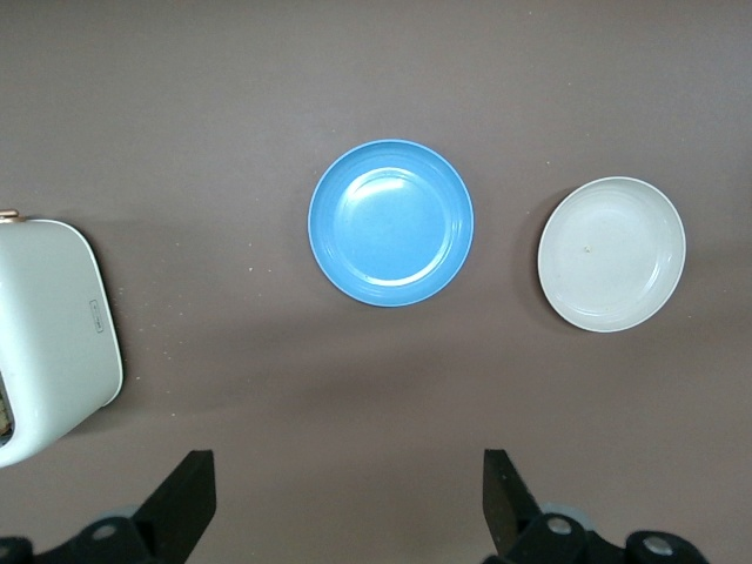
**Question:** Alignment to the blue plate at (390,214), two components please: lateral and vertical. Measure in inches.
**Answer:** Right: 0.9 inches; up: 4.6 inches

**Question:** Distance the end effector must still advance to draw level with the toaster, in inches?
**Answer:** 10.6 inches

**Question:** If we only count the gripper's forward direction, how far is the blue plate from the fingertips, in inches?
**Answer:** 15.9 inches

**Question:** How far must the arm move sideways so the gripper is aligned with the toaster, in inches?
**Answer:** Left: 11.7 inches

